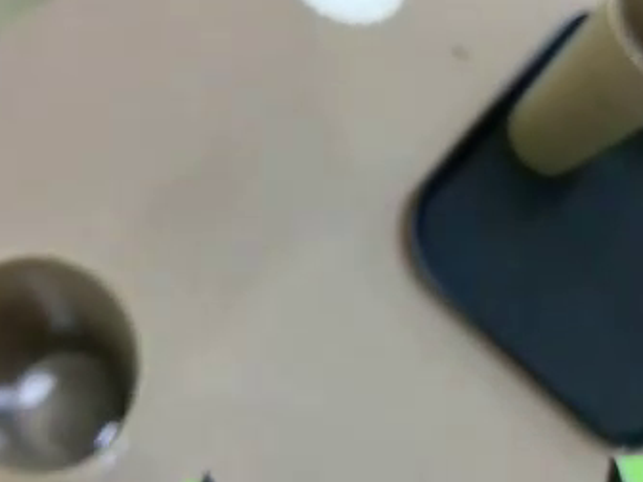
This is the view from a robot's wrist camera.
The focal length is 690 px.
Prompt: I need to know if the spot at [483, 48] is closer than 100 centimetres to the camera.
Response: yes

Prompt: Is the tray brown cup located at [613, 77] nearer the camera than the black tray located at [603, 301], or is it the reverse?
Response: the tray brown cup

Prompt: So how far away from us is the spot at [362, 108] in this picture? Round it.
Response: 50 centimetres

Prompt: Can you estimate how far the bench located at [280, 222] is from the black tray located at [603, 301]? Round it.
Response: 25 centimetres

